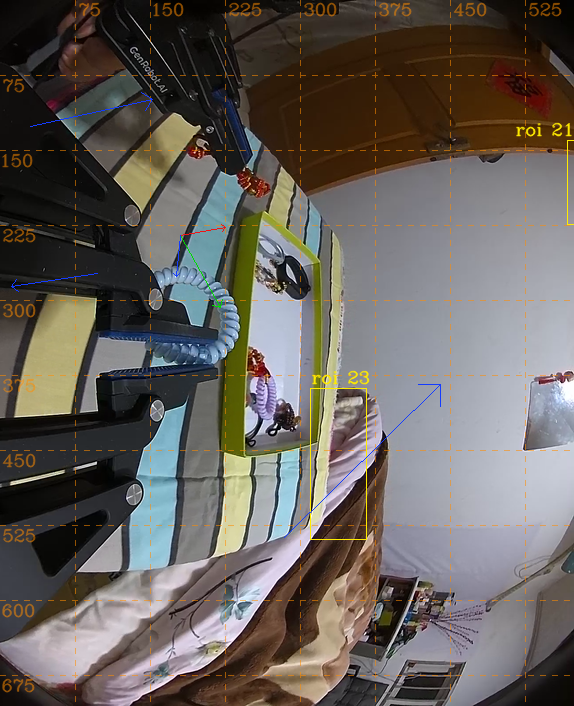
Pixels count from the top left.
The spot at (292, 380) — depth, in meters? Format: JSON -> {"result_m": 0.375}
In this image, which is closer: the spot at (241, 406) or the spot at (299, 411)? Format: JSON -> {"result": "spot at (241, 406)"}
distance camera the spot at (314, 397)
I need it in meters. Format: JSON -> {"result_m": 0.376}
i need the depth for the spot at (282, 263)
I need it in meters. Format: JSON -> {"result_m": 0.355}
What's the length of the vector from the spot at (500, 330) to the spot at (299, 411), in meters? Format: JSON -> {"result_m": 1.177}
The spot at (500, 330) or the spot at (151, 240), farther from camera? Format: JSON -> {"result": "spot at (500, 330)"}
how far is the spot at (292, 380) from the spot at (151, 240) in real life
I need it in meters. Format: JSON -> {"result_m": 0.253}
